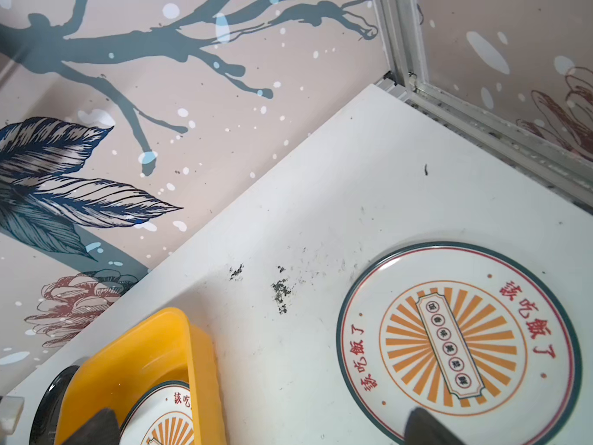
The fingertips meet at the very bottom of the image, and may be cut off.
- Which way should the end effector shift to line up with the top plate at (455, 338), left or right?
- right
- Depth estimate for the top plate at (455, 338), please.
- 27 cm
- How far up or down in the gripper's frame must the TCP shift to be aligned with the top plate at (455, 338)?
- down 9 cm
